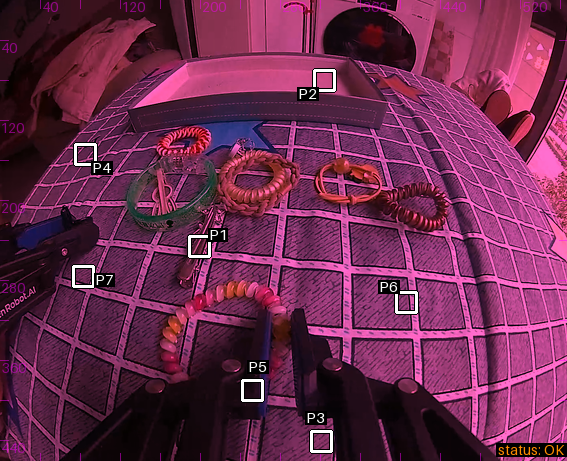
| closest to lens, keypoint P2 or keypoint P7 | keypoint P7 |
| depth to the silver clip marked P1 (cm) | 14.6 |
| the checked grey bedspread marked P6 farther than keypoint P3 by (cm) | 4.5 |
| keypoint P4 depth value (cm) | 24.4 |
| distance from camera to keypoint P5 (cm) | 6.7 |
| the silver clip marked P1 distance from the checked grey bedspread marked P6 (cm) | 13.2 |
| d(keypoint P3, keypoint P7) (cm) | 18.9 |
